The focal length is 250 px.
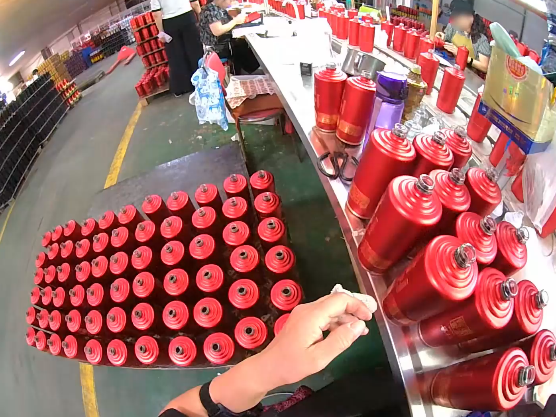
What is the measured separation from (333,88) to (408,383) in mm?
645

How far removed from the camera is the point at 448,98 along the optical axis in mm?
662

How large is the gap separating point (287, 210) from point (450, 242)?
1086mm

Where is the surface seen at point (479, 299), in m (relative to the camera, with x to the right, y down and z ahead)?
(0.241, 0.101, 0.203)

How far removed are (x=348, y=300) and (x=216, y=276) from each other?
470mm

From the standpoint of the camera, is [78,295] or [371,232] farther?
[78,295]

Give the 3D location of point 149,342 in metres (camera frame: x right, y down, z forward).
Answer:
(-0.335, 0.342, 0.506)

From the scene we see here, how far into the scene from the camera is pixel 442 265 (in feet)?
0.725

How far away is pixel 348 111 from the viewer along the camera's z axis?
1.796 ft

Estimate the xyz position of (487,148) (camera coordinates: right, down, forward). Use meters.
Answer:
(0.732, -0.232, 0.608)

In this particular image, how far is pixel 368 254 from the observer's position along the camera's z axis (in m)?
0.378

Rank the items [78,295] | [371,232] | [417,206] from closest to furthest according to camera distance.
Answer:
[417,206]
[371,232]
[78,295]

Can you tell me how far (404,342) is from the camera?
1.060 ft

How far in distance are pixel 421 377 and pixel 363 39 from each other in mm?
1474

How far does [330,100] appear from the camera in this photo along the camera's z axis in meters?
0.586

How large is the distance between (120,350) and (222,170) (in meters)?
1.093

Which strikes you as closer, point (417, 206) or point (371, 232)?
point (417, 206)

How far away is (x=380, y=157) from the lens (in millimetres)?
372

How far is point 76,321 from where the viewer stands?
1.705 feet

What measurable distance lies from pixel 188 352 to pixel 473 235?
2.086 feet

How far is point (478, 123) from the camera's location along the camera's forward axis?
1.952 feet

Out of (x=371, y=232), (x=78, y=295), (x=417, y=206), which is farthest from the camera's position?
(x=78, y=295)
